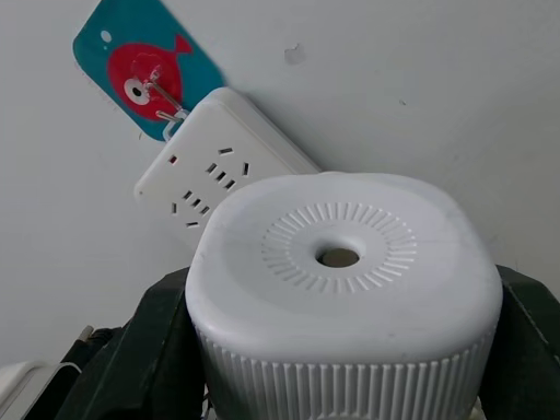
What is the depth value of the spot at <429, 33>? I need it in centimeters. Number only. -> 19.6
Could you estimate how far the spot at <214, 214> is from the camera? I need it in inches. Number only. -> 3.9
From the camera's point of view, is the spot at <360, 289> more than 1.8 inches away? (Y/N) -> Y
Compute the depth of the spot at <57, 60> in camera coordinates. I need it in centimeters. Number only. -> 27.4
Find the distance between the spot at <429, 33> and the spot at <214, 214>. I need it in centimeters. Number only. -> 15.3
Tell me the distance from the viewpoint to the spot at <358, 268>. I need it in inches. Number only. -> 3.2
